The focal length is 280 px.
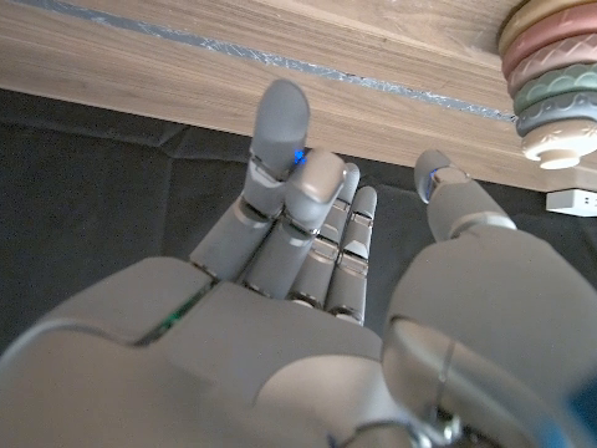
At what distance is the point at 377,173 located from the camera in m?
0.602

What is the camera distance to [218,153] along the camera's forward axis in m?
0.554

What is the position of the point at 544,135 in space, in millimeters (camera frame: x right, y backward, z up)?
(187, -195, 63)

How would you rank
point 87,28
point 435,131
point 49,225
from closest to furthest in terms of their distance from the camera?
1. point 87,28
2. point 435,131
3. point 49,225

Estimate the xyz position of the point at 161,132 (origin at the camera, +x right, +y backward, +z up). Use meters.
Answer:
(-0.247, -0.544, 0.154)

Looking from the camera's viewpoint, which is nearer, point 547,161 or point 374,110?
point 547,161

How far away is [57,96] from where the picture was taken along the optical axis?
50.6 centimetres

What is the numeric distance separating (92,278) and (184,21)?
42.3 centimetres

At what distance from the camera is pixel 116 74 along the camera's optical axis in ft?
1.344

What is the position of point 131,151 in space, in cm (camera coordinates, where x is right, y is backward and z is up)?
(-29.5, -53.7, 11.9)

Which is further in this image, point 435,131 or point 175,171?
point 175,171

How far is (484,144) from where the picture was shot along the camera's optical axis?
45.4 cm

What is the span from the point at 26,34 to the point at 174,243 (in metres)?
0.301

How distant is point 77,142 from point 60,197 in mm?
92

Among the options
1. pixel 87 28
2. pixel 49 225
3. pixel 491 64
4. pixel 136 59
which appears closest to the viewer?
pixel 491 64

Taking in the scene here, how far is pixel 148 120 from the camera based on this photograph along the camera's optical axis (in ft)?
1.778

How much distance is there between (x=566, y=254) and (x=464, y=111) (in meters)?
0.619

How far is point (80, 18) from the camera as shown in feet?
1.022

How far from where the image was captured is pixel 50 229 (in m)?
0.515

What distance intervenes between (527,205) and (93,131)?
3.181 ft

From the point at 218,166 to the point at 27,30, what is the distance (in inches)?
10.59

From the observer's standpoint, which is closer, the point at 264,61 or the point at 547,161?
the point at 547,161

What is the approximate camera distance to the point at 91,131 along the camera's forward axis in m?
0.531
